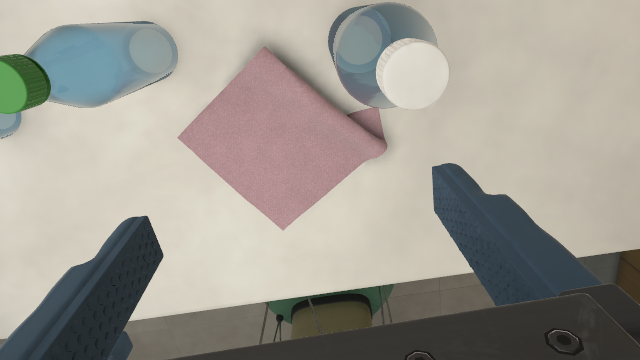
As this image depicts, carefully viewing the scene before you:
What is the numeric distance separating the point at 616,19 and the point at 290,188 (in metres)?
0.41

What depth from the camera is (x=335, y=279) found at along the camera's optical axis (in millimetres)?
545

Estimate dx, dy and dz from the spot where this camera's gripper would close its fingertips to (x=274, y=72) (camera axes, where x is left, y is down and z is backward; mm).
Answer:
(38, -127, -254)

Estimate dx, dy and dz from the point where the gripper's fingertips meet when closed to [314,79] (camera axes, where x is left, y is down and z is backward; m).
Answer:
(-0.004, -0.127, -0.282)

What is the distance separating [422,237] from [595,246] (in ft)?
0.79

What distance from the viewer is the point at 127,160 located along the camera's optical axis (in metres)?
0.47

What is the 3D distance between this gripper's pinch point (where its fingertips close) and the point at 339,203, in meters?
0.35

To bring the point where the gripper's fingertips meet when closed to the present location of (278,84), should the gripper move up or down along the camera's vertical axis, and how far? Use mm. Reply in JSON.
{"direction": "up", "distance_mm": 116}

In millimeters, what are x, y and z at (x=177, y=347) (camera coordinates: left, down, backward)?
(652, 766, -1749)

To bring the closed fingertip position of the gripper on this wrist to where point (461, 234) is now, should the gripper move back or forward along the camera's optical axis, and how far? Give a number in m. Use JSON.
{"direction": "back", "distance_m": 0.029}

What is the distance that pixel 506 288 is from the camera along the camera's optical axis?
0.314 ft

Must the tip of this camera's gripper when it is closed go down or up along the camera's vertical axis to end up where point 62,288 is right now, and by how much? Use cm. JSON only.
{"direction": "down", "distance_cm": 1.9}

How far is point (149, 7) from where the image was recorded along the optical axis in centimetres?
40.2

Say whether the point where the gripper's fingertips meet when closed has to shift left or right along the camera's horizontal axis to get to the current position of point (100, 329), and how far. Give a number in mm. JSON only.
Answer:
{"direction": "left", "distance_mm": 52}

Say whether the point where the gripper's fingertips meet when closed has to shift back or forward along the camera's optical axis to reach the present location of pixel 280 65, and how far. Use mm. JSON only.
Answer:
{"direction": "forward", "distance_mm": 251}

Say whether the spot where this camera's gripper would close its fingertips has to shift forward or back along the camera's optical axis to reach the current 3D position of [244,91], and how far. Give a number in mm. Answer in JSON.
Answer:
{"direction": "forward", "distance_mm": 283}

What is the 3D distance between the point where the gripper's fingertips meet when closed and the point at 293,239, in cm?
37.3

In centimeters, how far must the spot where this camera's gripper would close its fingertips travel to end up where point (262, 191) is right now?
34.2

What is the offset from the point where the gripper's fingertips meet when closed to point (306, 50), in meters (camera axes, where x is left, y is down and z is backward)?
(0.004, -0.155, -0.269)

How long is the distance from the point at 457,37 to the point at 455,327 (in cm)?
41.9
